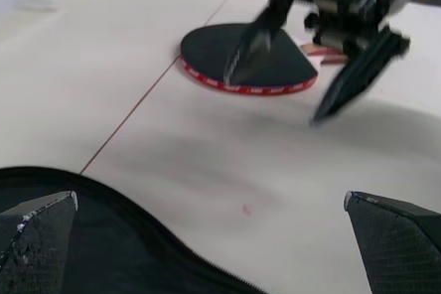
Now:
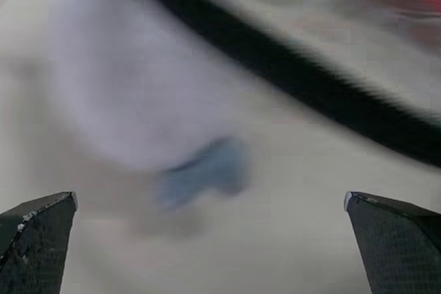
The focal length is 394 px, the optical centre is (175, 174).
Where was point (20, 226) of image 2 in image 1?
on the gripper
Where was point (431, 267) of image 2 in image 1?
on the gripper
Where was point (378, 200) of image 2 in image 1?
on the gripper
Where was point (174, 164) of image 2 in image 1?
out of view
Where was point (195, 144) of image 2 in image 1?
out of view
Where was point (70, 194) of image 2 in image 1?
on the gripper
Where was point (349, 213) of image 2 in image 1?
on the gripper
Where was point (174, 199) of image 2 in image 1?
out of view
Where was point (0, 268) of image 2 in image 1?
on the gripper
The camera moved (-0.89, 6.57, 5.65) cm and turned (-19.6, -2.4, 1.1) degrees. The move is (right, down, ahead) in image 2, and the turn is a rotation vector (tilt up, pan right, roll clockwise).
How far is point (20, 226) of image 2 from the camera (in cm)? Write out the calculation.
Match in image 1: it moves with the camera, so can't triangulate
Estimated depth: about 7.1 cm
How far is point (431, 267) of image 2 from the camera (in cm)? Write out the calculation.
Match in image 1: it moves with the camera, so can't triangulate
Estimated depth: about 6.8 cm
